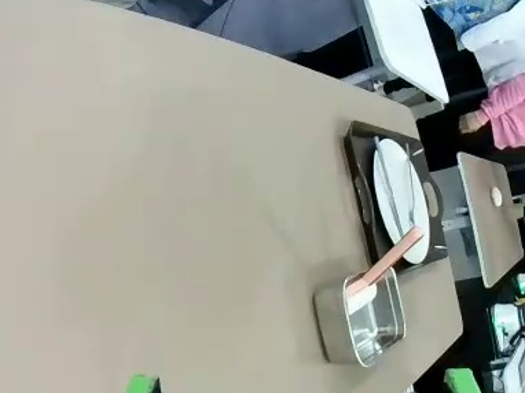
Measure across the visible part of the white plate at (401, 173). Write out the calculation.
Physical span: about 25.7 cm
Opposite edges: (383, 141), (420, 263)
Apparent span = sqrt((420 - 383)^2 + (263 - 141)^2) = 127 px
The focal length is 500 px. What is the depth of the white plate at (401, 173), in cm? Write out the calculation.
Depth = focal length * physical span / apparent span = 500 * 25.7 / 127 = 101.2 cm
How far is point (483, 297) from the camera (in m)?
2.10
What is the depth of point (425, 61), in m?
1.58
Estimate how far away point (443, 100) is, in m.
1.62
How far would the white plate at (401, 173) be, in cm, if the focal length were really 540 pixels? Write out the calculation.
Depth = focal length * physical span / apparent span = 540 * 25.7 / 127 = 109.3 cm
